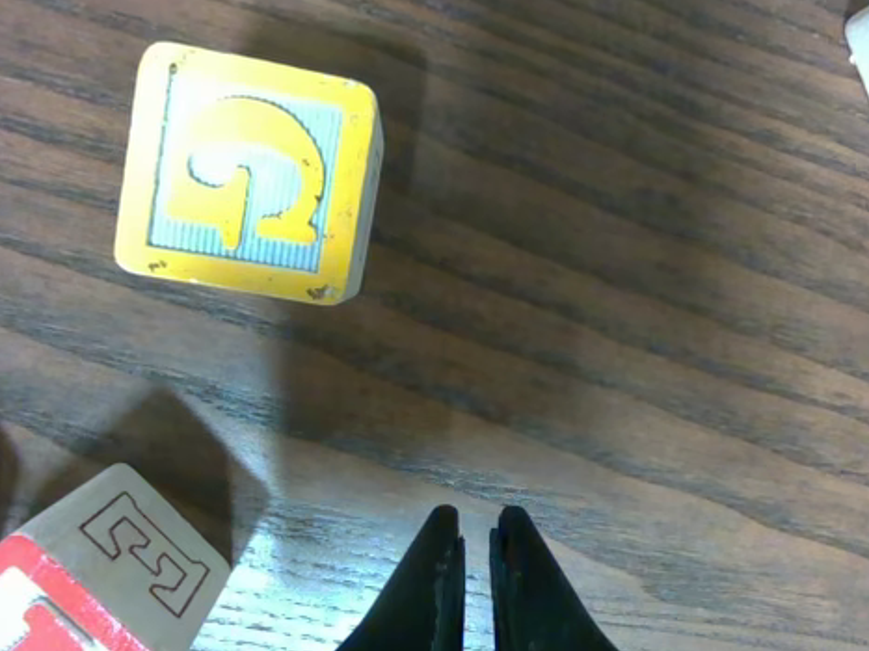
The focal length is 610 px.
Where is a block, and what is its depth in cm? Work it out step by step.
Position in the image: (255, 131)
Endpoints: (231, 288), (269, 62)
Size in the image = sqrt((269 - 231)**2 + (288 - 62)**2) = 229 px
True size ~ 3.0 cm
Depth = focal length * true size / size in the image = 610 * 3.0 / 229 = 8.0 cm
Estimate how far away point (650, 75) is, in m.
0.114
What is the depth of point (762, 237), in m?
0.120
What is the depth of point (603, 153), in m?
0.115
